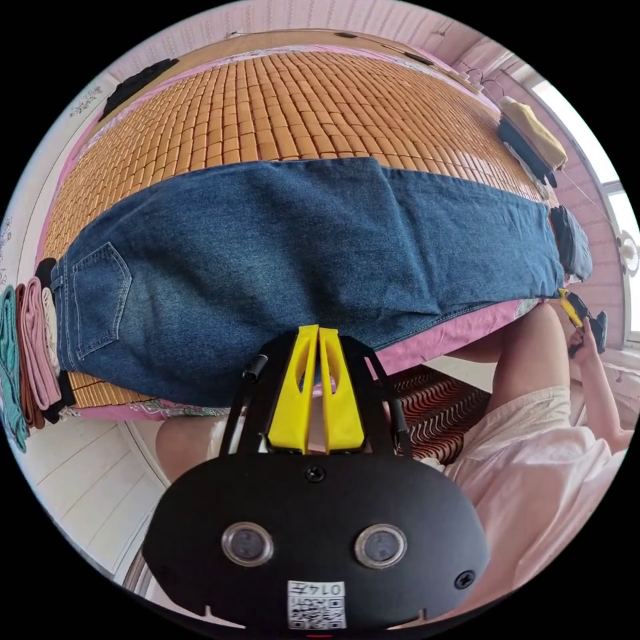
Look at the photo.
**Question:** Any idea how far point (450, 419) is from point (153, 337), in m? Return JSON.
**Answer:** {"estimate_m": 0.438}

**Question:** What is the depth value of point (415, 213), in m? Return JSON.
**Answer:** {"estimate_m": 0.171}

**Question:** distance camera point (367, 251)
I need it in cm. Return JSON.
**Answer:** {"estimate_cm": 15.8}

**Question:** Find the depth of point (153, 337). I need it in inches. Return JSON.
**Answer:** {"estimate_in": 5.1}

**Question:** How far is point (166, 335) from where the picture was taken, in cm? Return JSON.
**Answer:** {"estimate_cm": 13.1}

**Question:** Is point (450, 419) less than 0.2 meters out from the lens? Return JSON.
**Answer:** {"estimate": false}

